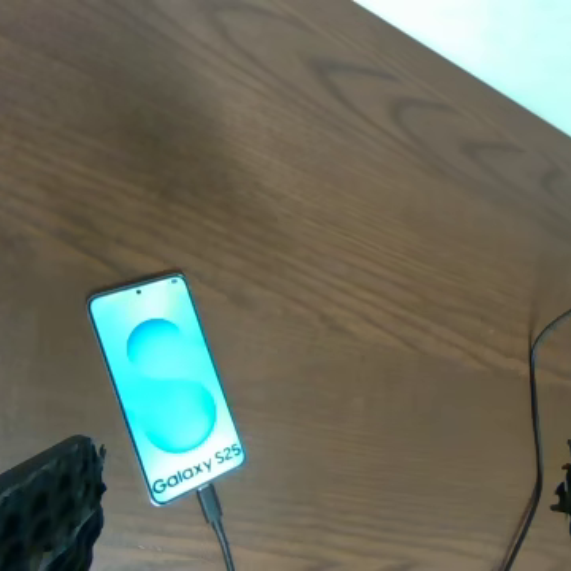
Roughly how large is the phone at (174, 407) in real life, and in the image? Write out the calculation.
Actual size ~ 14.7 cm
Opposite edges: (133, 282), (200, 485)
Size in the image = sqrt((200 - 133)**2 + (485 - 282)**2) = 214 px
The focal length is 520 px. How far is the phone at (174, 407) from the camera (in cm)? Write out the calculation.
Distance from the camera = focal length * actual size / size in the image = 520 * 14.7 / 214 = 35.7 cm
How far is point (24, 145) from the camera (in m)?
0.34
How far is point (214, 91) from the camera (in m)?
0.43
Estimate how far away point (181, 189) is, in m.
0.40
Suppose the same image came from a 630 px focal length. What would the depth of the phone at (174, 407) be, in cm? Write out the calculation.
Distance from the camera = focal length * actual size / size in the image = 630 * 14.7 / 214 = 43.3 cm
